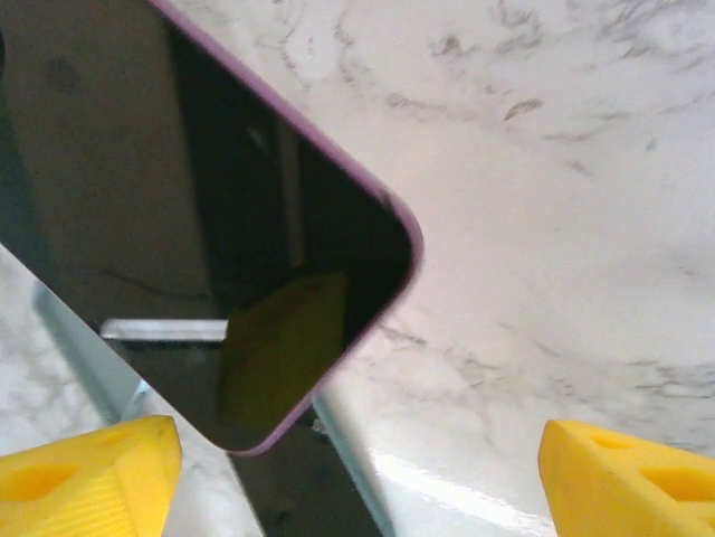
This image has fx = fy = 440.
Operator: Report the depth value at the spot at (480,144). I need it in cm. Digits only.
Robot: 18.6
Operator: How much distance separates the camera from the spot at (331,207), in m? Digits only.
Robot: 0.078
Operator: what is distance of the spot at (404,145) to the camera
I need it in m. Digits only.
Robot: 0.203
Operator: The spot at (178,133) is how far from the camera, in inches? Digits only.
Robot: 3.3
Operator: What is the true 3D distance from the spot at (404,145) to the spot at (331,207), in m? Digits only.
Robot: 0.137
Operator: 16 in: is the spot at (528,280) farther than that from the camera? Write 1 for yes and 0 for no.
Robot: 0
